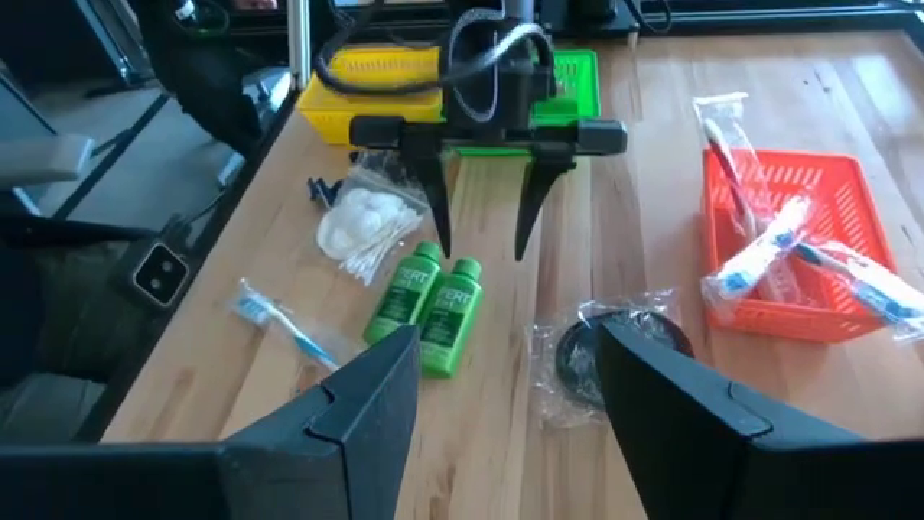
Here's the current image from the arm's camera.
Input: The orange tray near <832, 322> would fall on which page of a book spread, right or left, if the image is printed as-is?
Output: right
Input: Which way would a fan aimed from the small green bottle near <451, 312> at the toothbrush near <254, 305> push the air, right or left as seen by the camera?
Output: left
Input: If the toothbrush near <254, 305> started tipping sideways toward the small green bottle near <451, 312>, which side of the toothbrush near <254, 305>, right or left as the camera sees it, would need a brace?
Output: right
